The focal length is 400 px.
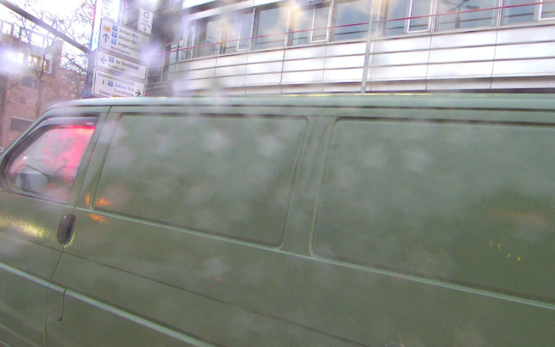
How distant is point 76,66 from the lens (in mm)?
14805

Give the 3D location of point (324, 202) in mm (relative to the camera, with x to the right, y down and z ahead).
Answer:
(175, 104, 1519)

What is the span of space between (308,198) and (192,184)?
0.65 metres

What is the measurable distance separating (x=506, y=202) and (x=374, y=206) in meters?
0.39

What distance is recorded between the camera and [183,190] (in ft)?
5.30

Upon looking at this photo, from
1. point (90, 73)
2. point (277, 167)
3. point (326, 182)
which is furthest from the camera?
point (90, 73)

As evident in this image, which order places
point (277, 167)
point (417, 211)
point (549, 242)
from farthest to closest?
point (277, 167)
point (417, 211)
point (549, 242)

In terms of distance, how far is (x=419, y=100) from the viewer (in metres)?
1.41

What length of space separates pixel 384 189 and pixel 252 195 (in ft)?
1.59

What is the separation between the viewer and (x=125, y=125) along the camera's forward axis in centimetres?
209

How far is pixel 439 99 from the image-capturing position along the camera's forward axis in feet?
4.77

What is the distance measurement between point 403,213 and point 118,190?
54.6 inches

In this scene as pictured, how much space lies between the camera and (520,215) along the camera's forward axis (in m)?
1.14

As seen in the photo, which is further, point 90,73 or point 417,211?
point 90,73

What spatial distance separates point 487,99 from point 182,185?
3.82 feet

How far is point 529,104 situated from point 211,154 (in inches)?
44.2

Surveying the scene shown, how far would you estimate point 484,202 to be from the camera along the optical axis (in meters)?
1.18

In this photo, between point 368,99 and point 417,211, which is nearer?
point 417,211

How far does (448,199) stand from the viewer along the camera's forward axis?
3.99 ft

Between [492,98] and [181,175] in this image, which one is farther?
[181,175]

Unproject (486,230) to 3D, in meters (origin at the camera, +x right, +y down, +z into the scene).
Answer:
(0.58, 0.15, 1.14)

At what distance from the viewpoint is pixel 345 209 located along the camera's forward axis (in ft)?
4.82

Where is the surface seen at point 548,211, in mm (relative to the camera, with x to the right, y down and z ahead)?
(800, 108, 1222)
